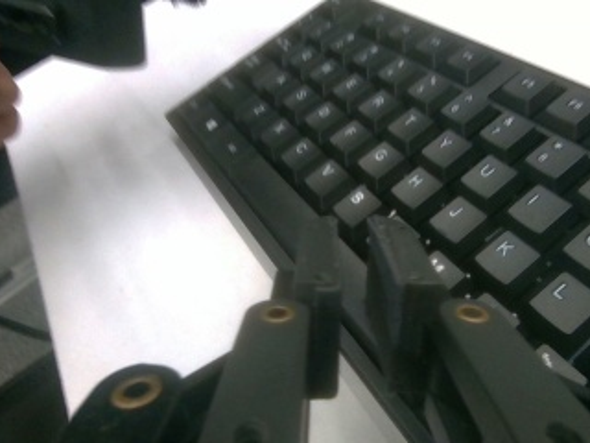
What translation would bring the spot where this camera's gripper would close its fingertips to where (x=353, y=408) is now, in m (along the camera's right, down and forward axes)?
(0.003, 0.051, 0.009)

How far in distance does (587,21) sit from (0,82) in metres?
0.275

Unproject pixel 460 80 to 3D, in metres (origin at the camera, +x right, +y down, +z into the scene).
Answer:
(0.067, -0.057, 0.158)

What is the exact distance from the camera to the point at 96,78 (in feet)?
0.973

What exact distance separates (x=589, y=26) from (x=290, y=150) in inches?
5.98

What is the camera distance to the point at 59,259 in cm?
20.0

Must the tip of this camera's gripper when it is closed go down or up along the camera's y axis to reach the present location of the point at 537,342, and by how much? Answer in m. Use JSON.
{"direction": "down", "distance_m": 0.025}

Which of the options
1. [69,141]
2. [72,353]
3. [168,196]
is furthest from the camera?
[69,141]

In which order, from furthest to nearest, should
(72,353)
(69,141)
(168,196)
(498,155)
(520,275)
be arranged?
(69,141) → (168,196) → (72,353) → (498,155) → (520,275)

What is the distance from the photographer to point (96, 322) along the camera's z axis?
171 mm

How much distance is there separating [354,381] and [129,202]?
14.5cm

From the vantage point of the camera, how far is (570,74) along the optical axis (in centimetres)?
16.6

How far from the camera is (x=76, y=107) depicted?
0.923 feet

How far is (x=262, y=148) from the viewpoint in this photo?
6.95 inches

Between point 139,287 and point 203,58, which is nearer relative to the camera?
point 139,287

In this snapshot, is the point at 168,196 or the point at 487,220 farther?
the point at 168,196

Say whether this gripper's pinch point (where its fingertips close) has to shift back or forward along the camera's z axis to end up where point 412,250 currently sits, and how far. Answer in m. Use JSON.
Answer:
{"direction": "back", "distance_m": 0.032}

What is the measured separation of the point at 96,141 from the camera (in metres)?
0.250

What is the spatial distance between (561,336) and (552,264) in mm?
21

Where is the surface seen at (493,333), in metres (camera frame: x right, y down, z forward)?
(0.031, 0.017, 0.061)

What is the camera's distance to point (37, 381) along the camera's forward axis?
0.280 m

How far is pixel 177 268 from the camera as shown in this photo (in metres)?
0.174

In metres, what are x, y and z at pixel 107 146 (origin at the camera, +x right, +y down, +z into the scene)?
(-0.110, -0.044, 0.243)

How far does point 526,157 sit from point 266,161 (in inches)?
3.93

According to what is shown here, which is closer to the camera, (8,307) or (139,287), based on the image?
(139,287)

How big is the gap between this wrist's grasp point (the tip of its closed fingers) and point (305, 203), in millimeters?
40

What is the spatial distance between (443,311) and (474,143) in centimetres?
9.3
